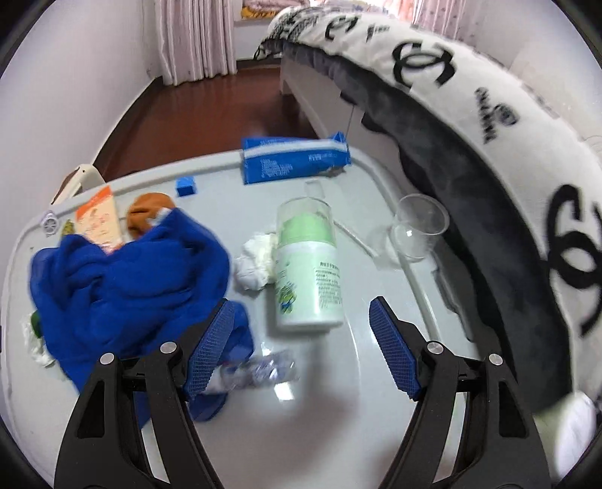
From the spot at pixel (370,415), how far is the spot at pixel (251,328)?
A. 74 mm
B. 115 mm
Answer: B.
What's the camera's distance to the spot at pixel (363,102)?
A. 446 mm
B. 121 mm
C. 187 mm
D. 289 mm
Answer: D.
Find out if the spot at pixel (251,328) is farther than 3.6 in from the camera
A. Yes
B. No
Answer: A.
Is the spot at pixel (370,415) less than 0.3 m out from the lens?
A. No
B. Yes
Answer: B.
